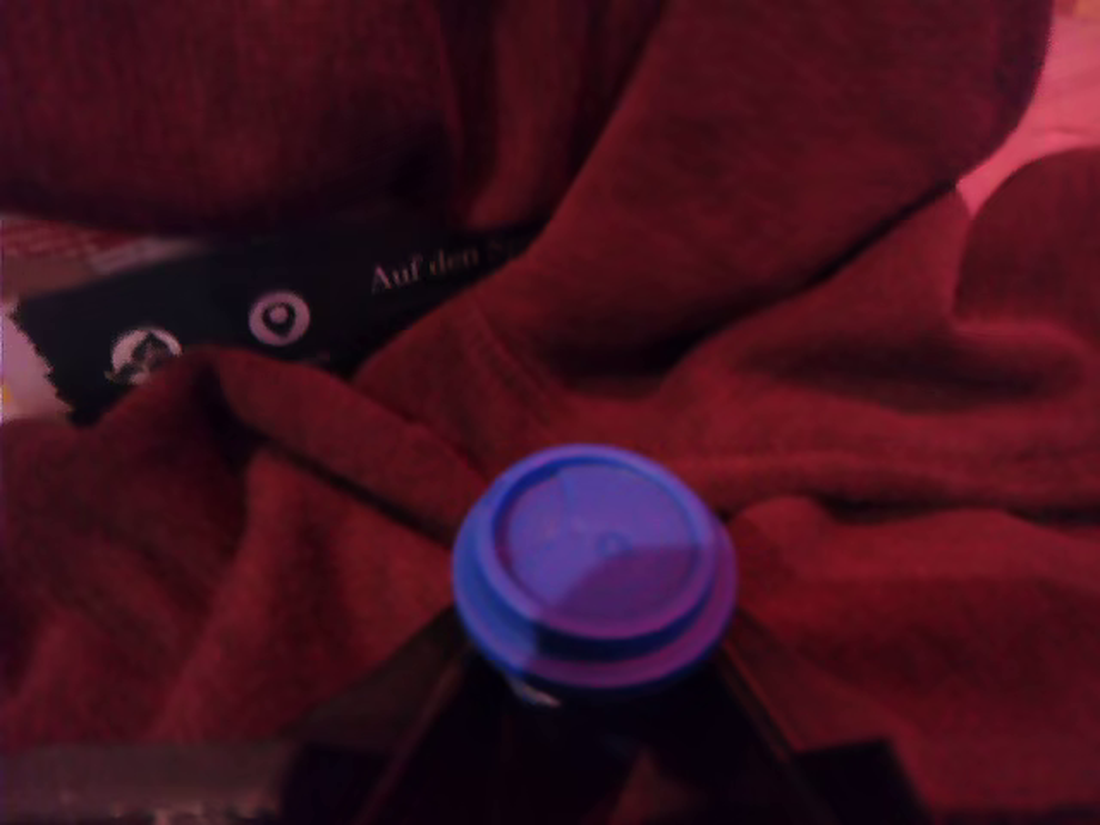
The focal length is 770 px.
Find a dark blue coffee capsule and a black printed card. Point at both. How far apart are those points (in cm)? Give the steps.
Dark blue coffee capsule: pixel (592, 568), depth ~ 8.9 cm
Black printed card: pixel (258, 318), depth ~ 16.4 cm
Offset in the image plane ~ 7.7 cm
Depth offset = 16.4 - 8.9 = 7.5 cm
Distance = sqrt(offset in the image plane**2 + depth offset**2) = sqrt(7.7**2 + 7.5**2) = 10.7 cm
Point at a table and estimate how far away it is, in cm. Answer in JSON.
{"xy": [824, 432], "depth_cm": 16.7}
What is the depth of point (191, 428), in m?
0.146
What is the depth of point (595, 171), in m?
0.159
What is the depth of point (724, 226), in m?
0.166
